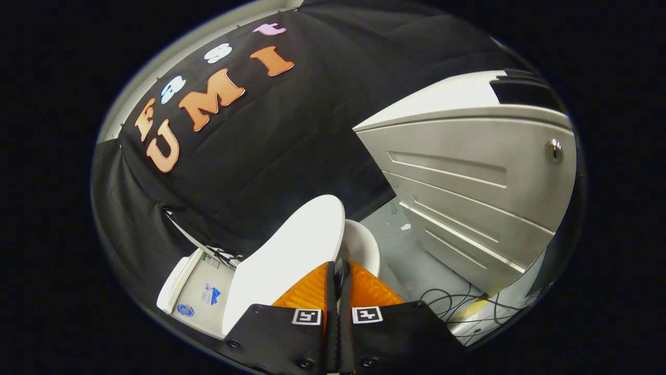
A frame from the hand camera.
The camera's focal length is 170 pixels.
The surface at x=296, y=158 lies at roughly 86.3 centimeters from the camera.
Of the surface at x=357, y=196 and the surface at x=331, y=73, the lower depth value goes to the surface at x=331, y=73.
Measured from the camera, the surface at x=212, y=146 is 69.3 centimeters away.
The direct distance between the surface at x=212, y=146 and the surface at x=296, y=158 works out to 49.4 centimeters.
By my estimate, the surface at x=328, y=119 is 82.6 centimeters from the camera.
